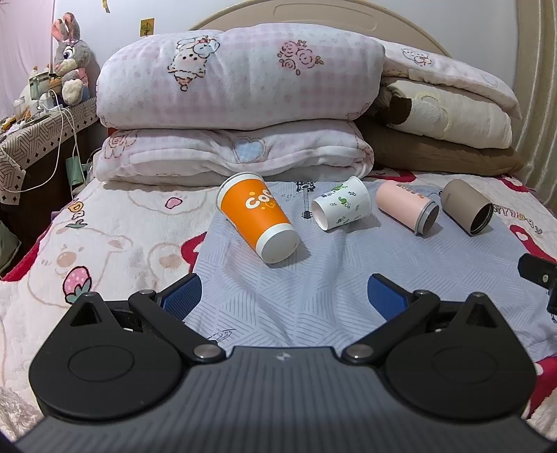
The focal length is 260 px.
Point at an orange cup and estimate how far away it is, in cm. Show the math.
Position in the image: (256, 214)
Endpoints: (238, 233), (277, 202)
Apparent size = sqrt((277 - 238)^2 + (233 - 202)^2) = 50 px
Real size ≈ 7.1 cm
Distance = focal length * real size / apparent size = 260 * 7.1 / 50 = 36.9 cm
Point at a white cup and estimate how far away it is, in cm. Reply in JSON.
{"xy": [343, 207], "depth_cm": 39.5}
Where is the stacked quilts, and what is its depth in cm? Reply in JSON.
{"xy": [237, 80], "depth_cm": 44.3}
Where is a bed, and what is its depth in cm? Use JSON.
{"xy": [115, 244], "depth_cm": 38.6}
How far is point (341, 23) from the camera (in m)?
0.80
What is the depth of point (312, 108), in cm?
49.5
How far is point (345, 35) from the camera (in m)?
0.44
